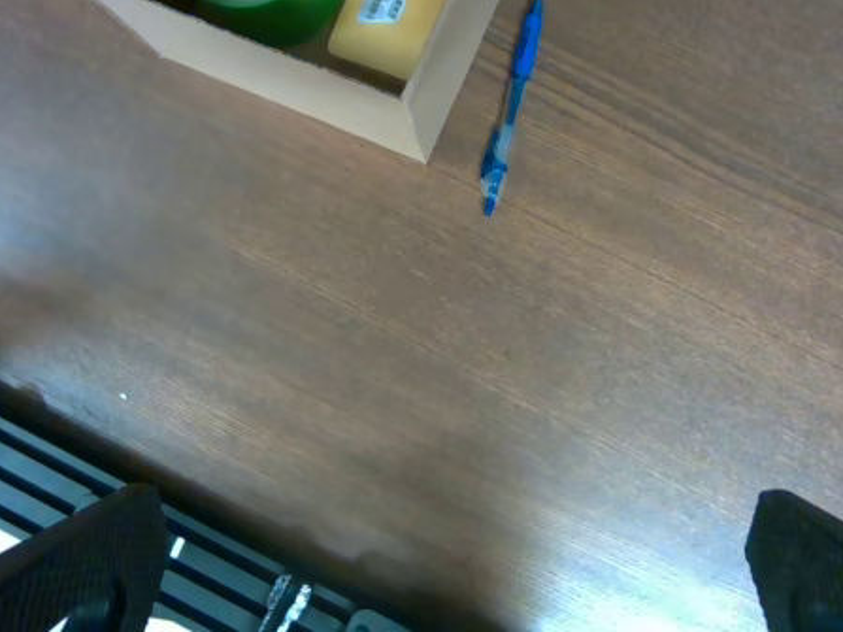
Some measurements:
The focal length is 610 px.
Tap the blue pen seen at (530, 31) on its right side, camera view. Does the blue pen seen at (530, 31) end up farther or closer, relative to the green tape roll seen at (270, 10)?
Closer
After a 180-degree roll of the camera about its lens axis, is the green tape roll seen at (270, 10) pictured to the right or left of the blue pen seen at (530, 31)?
Right
